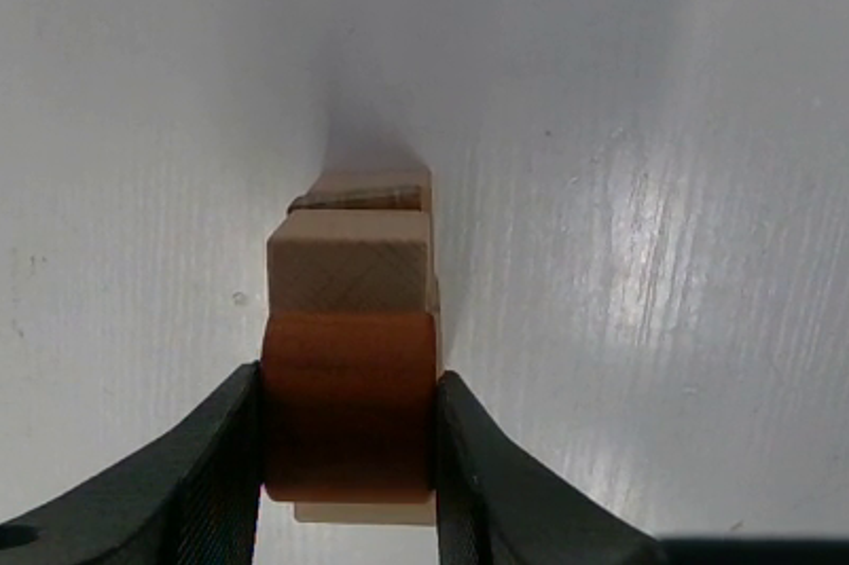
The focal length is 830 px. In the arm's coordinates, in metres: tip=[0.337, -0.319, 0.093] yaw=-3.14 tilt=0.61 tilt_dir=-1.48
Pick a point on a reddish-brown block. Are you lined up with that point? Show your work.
Reddish-brown block: pixel (348, 405)
Spot straight below the gripper: (349, 385)
Offset right in the image ≈ 0.000 m
Offset up in the image ≈ -0.001 m
Image right, in the arm's axes = (cos(yaw), sin(yaw)) = (cos(-3.14), sin(-3.14)) = (-1.000, -0.002)
Image up, in the arm's axes = (-sin(yaw), cos(yaw)) = (0.002, -1.000)
Move = offset right × image right + offset up × image up = 0.000 × (-1.000, -0.002) + (-0.001) × (0.002, -1.000) = (0.000, 0.001) m
Target = tip + move = (0.337, -0.319) + (0.000, 0.001) = (0.337, -0.318) m
Length of the move = √(0.000² + 0.001²) = 0.001 m
Lined up (within 0.02 m)? 0.001 < 0.02, so yes
